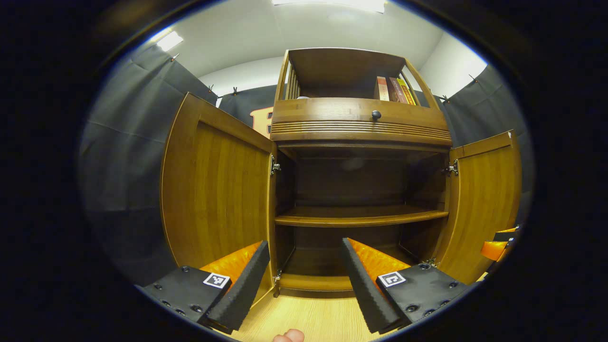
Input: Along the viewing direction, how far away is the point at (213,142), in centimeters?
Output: It's roughly 18.8 cm from the lens.
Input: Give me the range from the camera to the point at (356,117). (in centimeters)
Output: Around 36.9 cm.
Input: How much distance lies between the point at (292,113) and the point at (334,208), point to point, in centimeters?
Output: 44.1 cm or so.
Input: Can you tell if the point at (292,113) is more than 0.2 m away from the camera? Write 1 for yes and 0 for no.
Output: 1
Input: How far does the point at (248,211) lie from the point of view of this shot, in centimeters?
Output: The camera is 27.9 cm from the point at (248,211).
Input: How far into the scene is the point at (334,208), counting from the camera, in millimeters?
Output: 603 mm from the camera.
